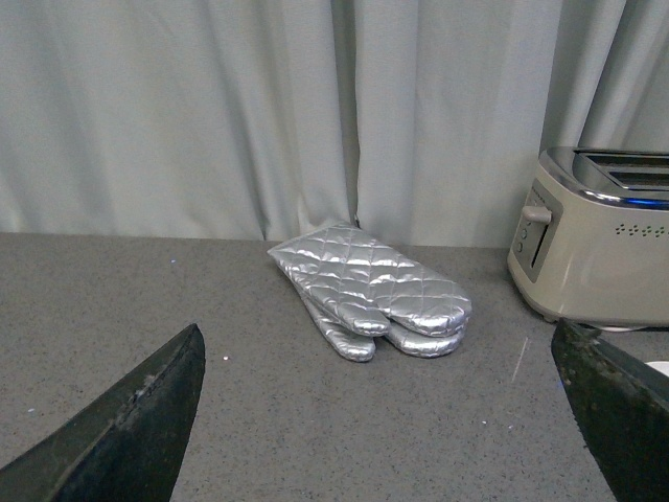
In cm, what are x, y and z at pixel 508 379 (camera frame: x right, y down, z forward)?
(19.1, 13.4, 45.5)

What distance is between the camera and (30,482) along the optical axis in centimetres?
5.7

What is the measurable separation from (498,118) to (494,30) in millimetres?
109

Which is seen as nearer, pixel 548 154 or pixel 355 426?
pixel 355 426

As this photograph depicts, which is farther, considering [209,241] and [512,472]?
[209,241]

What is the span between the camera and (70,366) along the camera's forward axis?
45.4cm

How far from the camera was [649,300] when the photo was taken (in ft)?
1.593

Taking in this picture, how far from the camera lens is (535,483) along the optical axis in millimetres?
354

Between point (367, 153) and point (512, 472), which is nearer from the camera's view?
point (512, 472)

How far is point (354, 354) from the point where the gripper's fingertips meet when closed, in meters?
0.374

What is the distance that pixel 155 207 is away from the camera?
2.206ft

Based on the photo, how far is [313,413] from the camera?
41.1 centimetres

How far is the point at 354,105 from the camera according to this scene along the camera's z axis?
581 mm

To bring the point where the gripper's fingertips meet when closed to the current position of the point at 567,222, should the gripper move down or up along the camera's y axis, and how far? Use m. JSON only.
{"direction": "up", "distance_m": 0.058}

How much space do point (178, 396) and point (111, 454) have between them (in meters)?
0.020

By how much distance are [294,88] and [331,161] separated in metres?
0.114

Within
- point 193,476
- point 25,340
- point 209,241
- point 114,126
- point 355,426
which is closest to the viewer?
point 193,476

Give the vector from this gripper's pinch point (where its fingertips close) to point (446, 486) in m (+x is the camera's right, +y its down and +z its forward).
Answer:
(0.085, 0.176, 0.249)

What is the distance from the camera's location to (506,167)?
60.4cm

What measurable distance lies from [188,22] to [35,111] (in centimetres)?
26.5

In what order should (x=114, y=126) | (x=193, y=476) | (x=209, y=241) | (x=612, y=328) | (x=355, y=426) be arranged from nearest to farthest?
(x=193, y=476)
(x=355, y=426)
(x=612, y=328)
(x=114, y=126)
(x=209, y=241)

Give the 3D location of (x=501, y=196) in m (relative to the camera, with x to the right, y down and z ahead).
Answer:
(0.254, -0.093, 0.632)

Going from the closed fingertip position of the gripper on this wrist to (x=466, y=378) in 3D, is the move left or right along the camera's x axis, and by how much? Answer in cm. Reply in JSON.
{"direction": "right", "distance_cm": 13.5}

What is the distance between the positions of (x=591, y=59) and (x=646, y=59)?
0.078m

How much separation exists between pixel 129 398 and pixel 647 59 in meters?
0.698

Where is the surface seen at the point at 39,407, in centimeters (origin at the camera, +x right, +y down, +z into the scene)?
(-29.2, 14.9, 40.9)

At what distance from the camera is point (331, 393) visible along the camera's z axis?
0.433m
